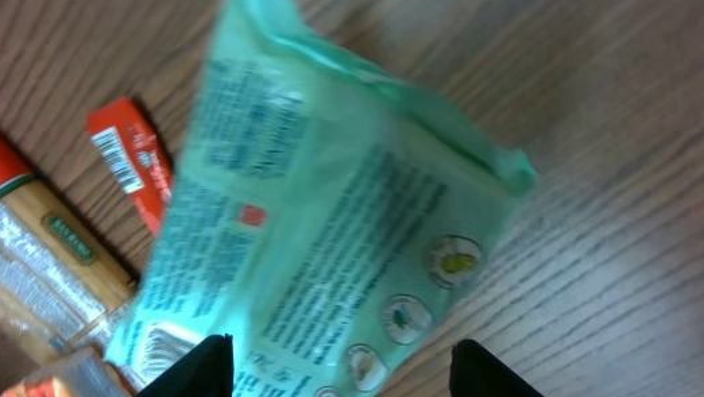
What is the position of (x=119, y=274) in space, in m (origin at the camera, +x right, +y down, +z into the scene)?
(-0.128, 0.042, 0.237)

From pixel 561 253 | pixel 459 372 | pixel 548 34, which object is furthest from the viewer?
pixel 561 253

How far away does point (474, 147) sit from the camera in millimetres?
89

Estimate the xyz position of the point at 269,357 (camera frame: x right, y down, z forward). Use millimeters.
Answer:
(-22, 42, 116)

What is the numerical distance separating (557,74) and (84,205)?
0.24 metres

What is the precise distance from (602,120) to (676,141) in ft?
0.10

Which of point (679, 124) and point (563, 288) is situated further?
point (563, 288)

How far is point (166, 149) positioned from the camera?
0.22 m

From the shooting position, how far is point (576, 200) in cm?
19.3

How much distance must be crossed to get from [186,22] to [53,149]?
0.11 meters

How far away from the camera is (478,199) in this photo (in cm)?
9.0

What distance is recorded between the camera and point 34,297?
224 millimetres

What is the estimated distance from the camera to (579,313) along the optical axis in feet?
0.70

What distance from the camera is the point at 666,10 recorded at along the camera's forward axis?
6.40 inches

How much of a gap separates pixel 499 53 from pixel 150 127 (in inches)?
6.50

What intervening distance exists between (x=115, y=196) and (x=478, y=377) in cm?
21.8

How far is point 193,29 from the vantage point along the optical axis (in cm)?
19.3

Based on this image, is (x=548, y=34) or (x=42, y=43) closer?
(x=548, y=34)

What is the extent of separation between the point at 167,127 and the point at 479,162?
0.17 metres

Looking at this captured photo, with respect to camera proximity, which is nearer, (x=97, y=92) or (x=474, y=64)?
(x=474, y=64)

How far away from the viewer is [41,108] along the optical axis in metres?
0.22

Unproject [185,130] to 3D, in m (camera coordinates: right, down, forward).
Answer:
(-0.081, -0.033, 0.212)

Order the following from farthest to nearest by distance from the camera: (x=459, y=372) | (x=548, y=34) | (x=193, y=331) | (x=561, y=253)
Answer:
(x=561, y=253) > (x=548, y=34) > (x=193, y=331) > (x=459, y=372)
